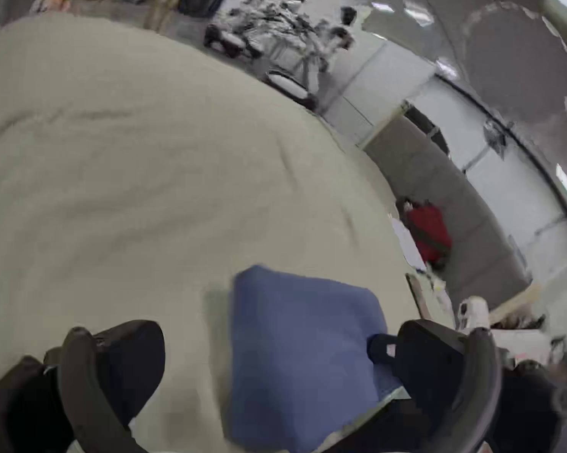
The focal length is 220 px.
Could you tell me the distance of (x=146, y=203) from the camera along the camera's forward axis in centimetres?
19.3

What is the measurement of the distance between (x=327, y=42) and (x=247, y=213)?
2434 millimetres

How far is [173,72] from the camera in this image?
1.343ft

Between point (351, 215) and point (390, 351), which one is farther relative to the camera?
point (351, 215)

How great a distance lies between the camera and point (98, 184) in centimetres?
16.4

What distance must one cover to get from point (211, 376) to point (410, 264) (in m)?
0.641

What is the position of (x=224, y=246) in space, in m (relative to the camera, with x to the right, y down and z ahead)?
(-0.064, 0.022, 0.229)

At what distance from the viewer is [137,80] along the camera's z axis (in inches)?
11.84

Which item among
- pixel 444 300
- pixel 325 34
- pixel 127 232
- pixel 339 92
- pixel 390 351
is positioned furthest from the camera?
pixel 339 92

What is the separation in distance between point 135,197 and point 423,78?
3.082 meters

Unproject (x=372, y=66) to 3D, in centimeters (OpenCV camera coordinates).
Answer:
(131.0, -231.9, 241.7)

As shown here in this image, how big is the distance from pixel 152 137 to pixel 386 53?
138.31 inches

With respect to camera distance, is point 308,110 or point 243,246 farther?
point 308,110

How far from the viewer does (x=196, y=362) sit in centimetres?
14.2

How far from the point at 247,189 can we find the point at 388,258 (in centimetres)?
40.1

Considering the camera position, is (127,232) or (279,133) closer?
(127,232)

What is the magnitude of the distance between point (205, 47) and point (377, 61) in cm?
261.7

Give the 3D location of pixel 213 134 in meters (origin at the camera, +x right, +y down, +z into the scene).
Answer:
(-0.122, -0.161, 0.344)

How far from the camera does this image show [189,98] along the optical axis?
1.212ft

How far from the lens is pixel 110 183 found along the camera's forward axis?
17.4 centimetres

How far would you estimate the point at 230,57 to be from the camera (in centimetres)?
267.2

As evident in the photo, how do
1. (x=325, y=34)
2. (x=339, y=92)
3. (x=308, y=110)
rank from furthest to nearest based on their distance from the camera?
(x=339, y=92) > (x=325, y=34) > (x=308, y=110)

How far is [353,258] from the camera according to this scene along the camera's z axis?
392 millimetres
